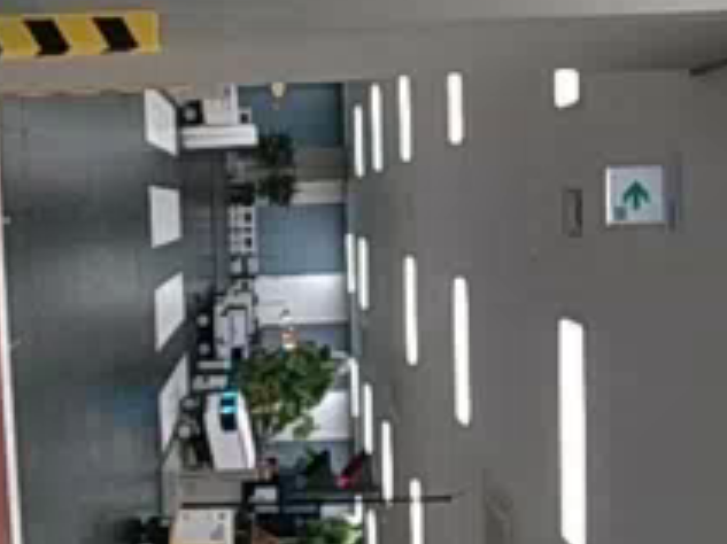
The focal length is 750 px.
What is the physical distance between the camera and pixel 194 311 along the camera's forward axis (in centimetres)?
942.9

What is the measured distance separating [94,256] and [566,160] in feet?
9.173

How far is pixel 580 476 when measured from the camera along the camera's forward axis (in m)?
4.227

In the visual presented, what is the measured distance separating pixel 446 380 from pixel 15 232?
498.5 centimetres

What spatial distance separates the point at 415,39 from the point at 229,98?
288.11 inches

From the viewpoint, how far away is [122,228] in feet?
17.279

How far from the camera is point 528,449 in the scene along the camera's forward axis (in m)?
5.073

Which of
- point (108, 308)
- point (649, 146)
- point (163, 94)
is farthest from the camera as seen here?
point (163, 94)

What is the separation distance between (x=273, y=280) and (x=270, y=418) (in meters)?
4.167

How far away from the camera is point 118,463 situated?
4936 mm

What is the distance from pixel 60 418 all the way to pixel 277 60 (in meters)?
2.326

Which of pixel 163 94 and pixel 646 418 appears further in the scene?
pixel 163 94

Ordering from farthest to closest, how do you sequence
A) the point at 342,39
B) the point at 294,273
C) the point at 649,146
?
the point at 294,273
the point at 649,146
the point at 342,39

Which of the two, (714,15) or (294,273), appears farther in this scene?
(294,273)

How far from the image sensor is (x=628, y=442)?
11.976ft

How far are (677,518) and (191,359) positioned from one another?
6.427 m

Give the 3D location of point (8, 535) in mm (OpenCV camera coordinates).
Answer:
(-1441, 1074, 2894)

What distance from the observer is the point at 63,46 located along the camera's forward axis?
192.8 cm

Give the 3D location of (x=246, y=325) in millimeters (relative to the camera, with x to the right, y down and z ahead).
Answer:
(-1563, 698, 9731)

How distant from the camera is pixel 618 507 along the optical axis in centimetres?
379.7

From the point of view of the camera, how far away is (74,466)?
12.616 feet

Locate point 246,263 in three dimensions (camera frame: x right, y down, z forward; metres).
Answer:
(-2.050, -0.152, 12.748)

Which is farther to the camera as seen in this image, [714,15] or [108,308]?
[108,308]
